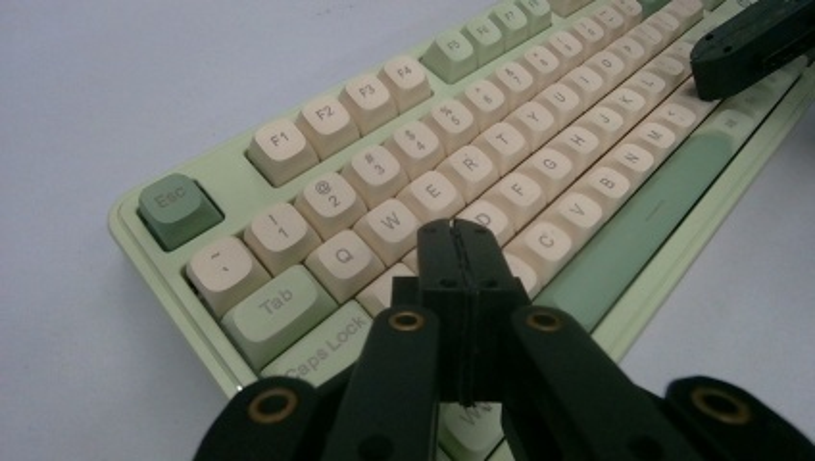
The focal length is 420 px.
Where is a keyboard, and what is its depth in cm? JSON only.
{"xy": [533, 129], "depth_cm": 16.1}
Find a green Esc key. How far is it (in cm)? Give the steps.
Location: (179, 212)
Opposite edges: (147, 226), (203, 192)
Span in pixels = √((203 - 147)² + (226 - 192)²) = 66 px
Actual span ≈ 1.9 cm
Depth = focal length · actual span / span in pixels = 420 · 1.9 / 66 = 12.1 cm
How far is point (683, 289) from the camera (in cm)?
16.3
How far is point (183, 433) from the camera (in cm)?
12.4
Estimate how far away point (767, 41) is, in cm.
16.1
